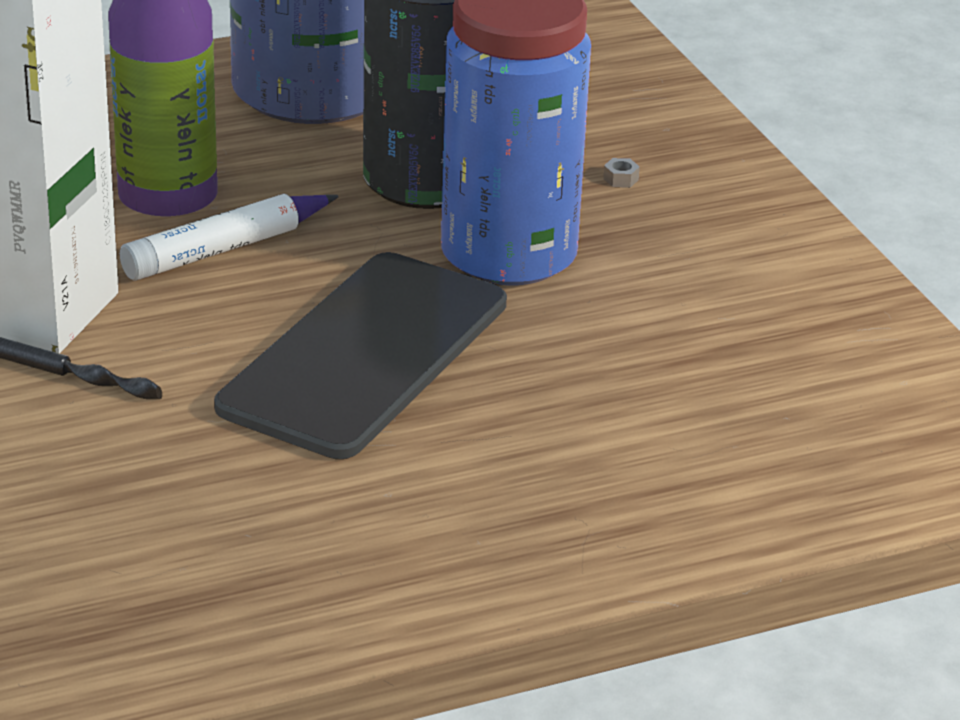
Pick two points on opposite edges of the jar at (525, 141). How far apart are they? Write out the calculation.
True size ~ 6.7 cm
Edge pixels: (444, 139), (584, 143)
Size in the image = sqrt((584 - 444)**2 + (143 - 139)**2) = 140 px
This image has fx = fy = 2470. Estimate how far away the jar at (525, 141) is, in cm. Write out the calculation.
Depth = focal length * true size / size in the image = 2470 * 6.7 / 140 = 118.2 cm
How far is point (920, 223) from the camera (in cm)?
299.5
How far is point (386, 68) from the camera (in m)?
1.224
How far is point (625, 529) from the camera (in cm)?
105.2
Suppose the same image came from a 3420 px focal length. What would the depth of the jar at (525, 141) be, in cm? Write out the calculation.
Depth = focal length * true size / size in the image = 3420 * 6.7 / 140 = 163.7 cm
